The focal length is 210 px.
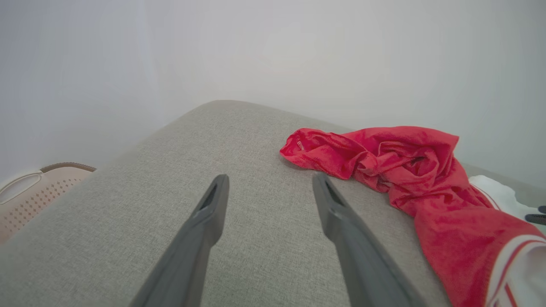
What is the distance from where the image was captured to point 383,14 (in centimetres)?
44.9

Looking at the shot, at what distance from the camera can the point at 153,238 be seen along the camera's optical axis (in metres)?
0.212

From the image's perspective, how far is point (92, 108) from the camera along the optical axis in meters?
0.594

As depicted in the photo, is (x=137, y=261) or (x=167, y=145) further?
(x=167, y=145)

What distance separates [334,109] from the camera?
590 millimetres

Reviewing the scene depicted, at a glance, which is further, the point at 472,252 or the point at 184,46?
the point at 184,46

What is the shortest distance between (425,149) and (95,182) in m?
0.428

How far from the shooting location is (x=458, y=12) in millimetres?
407

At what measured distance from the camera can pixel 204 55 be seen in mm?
635

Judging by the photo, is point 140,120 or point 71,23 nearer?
point 71,23

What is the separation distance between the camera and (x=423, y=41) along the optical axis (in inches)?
17.81

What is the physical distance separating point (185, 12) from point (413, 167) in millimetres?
677

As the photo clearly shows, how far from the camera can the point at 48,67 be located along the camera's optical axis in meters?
0.467

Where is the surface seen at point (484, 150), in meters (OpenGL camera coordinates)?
(0.559, -0.004, -0.524)

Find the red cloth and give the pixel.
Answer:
(405, 170)

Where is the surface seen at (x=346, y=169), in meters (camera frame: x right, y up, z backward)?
(0.104, -0.029, -0.290)

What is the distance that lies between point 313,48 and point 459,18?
31.0 cm

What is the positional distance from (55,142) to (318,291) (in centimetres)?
71.6
